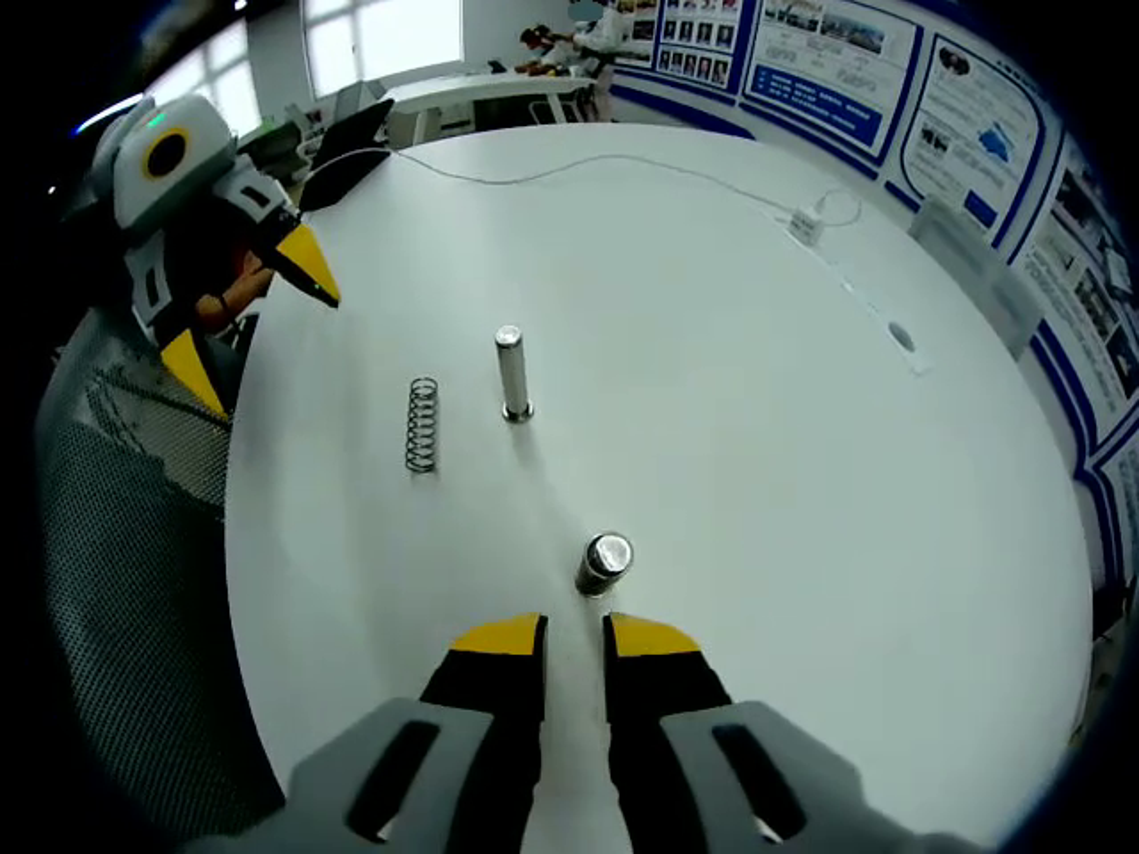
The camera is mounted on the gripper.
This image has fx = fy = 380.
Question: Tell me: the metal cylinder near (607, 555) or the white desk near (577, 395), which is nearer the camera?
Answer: The metal cylinder.

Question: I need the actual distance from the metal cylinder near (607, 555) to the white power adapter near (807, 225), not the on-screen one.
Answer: 43.4 cm.

